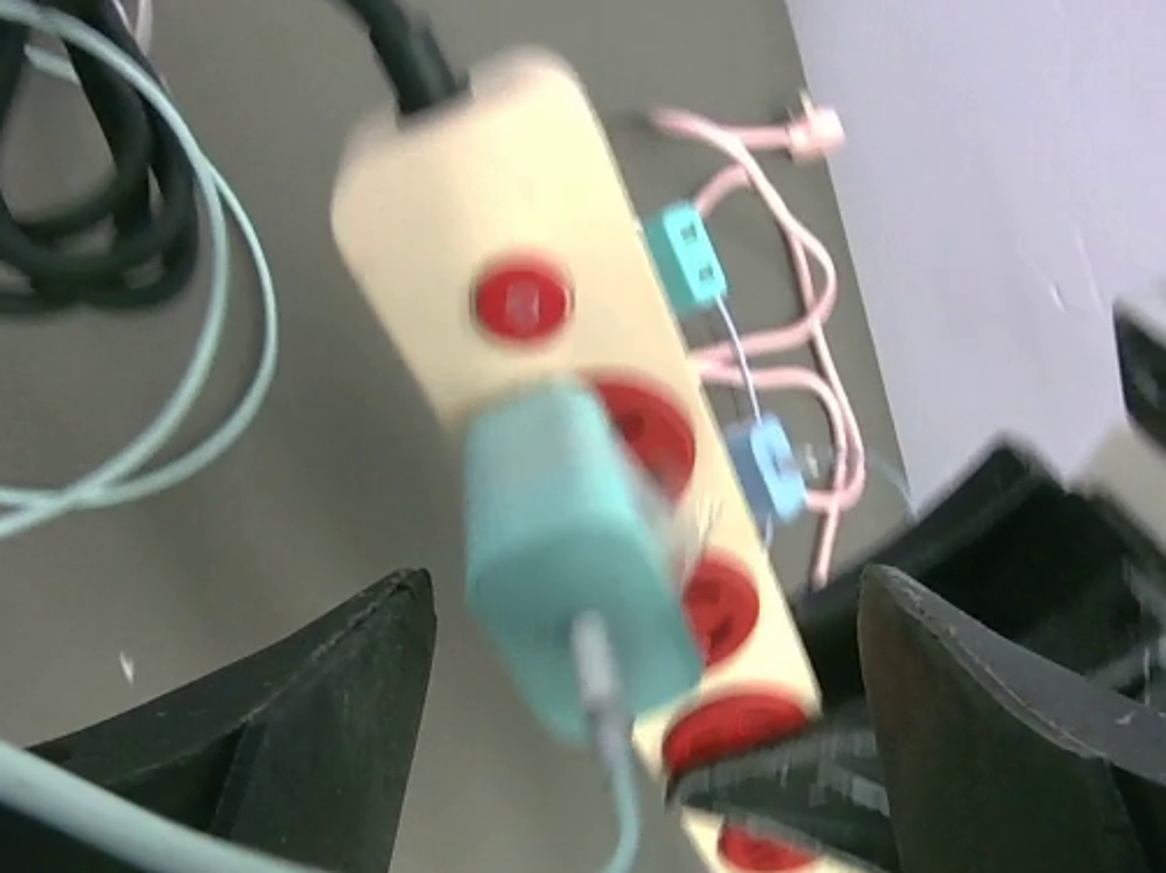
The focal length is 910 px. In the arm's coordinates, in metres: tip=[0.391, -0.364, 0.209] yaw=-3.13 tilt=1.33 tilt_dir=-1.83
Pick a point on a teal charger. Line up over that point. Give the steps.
Teal charger: pixel (565, 542)
Where the gripper would land: (642, 589)
Offset right in the image ≈ -0.025 m
Offset up in the image ≈ 0.001 m
Image right, in the arm's axes = (cos(yaw), sin(yaw)) = (cos(-3.13), sin(-3.13)) = (-1.000, -0.012)
Image up, in the arm's axes = (-sin(yaw), cos(yaw)) = (0.012, -1.000)
Move = offset right * image right + offset up * image up = -0.025 * (-1.000, -0.012) + 0.001 * (0.012, -1.000) = (0.025, -0.001) m
Target = tip + move = (0.391, -0.364) + (0.025, -0.001) = (0.416, -0.365) m
Distance to move = sqrt(0.025^2 + (-0.001)^2) = 0.025 m
Lined up to begin with (within 0.02 m)? 0.025 >= 0.02, so no
